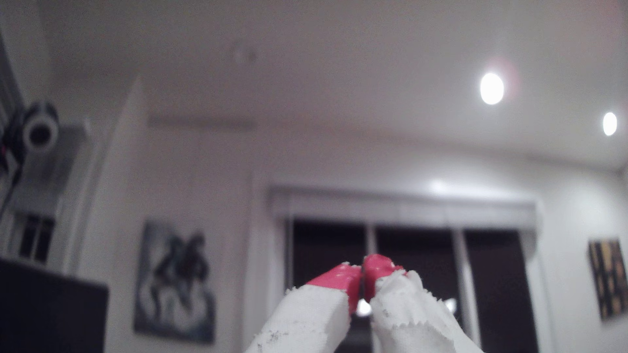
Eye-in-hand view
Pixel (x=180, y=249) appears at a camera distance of 149 cm.
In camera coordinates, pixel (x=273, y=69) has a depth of 168 cm.
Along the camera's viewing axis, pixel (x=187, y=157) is 174 cm out.
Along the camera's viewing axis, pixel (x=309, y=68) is 167 cm out.
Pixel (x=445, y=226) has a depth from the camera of 172 cm.
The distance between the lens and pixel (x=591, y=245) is 175 cm.
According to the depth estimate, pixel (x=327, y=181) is 177 cm from the camera.
